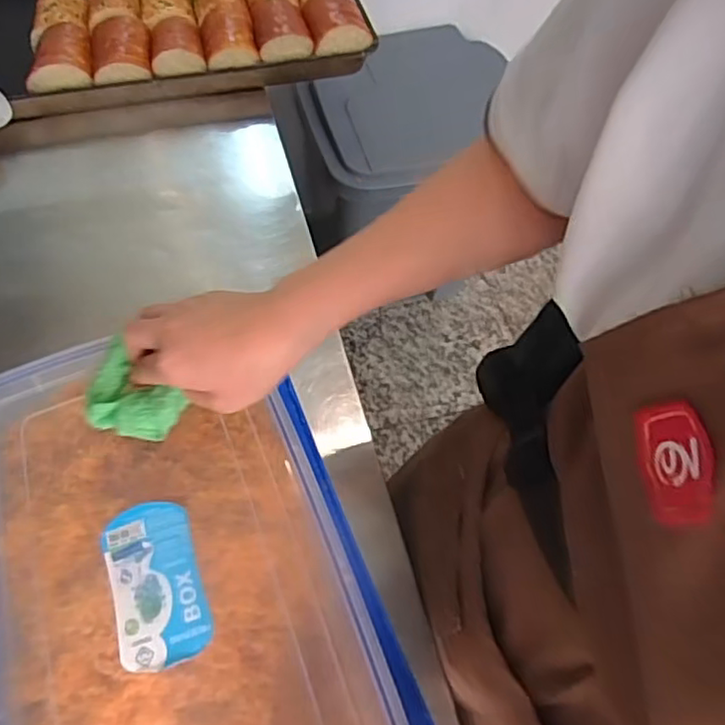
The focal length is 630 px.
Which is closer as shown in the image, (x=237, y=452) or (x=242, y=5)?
(x=237, y=452)

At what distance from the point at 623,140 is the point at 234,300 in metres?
0.25

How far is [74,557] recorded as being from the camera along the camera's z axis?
435mm

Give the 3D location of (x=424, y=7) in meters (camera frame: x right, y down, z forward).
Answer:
(0.131, -0.766, 1.284)

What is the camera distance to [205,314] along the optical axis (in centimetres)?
40.3

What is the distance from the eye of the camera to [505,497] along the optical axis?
1.508 feet

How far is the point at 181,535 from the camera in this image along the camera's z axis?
1.423 ft

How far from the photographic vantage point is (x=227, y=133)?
2.563 feet

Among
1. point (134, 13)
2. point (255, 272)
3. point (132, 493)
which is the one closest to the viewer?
point (132, 493)

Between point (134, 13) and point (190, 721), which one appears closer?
point (190, 721)

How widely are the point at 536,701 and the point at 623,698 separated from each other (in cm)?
12.6

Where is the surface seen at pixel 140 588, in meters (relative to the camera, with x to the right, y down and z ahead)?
(-0.147, 0.143, 0.417)

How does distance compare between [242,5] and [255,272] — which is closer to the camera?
[255,272]

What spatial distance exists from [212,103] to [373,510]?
571 millimetres

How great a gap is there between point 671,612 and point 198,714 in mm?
286

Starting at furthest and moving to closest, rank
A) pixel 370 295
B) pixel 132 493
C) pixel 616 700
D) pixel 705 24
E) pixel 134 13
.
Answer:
1. pixel 134 13
2. pixel 132 493
3. pixel 370 295
4. pixel 616 700
5. pixel 705 24

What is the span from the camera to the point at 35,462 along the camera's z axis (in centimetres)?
47.9

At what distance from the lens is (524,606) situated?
42.8 cm

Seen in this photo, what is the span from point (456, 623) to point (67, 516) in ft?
0.92

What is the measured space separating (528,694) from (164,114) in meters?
0.75

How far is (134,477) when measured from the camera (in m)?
0.47

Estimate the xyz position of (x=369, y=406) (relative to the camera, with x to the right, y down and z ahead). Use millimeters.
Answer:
(2, 89, 1515)

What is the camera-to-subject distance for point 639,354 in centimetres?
26.6
